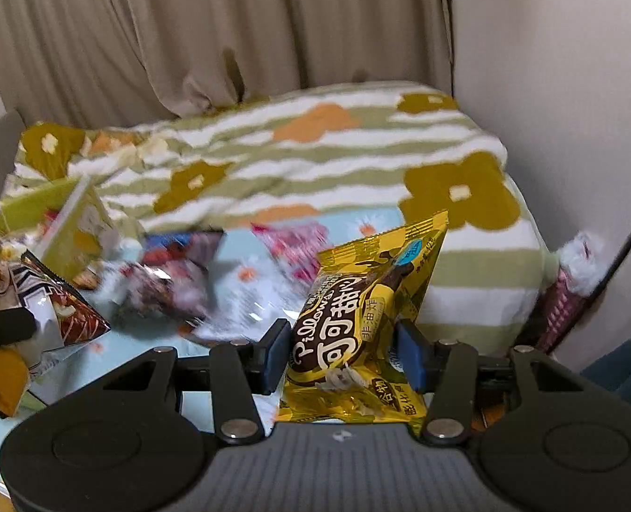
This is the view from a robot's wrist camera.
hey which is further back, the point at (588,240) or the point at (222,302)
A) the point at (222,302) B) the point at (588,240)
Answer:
B
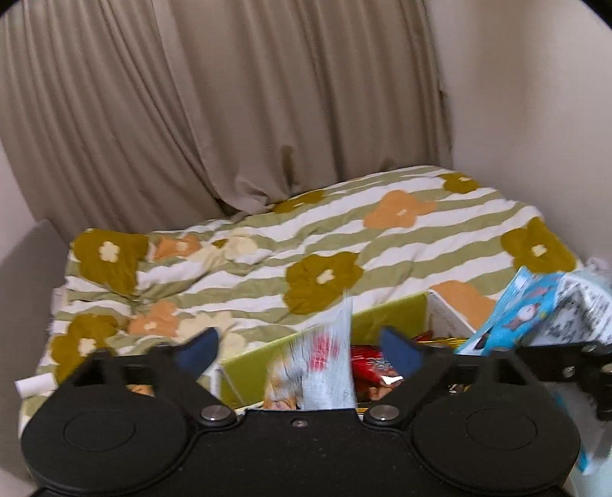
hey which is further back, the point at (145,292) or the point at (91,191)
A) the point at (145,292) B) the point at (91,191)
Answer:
B
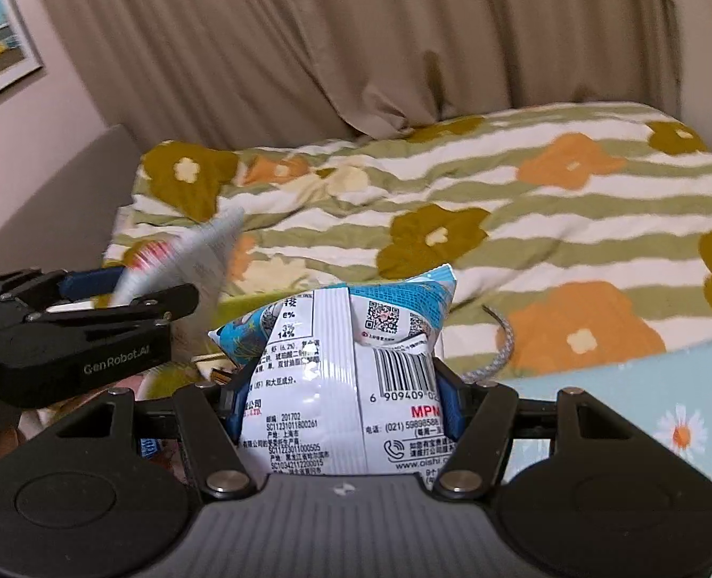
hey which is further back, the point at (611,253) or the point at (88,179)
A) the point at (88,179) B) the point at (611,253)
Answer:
A
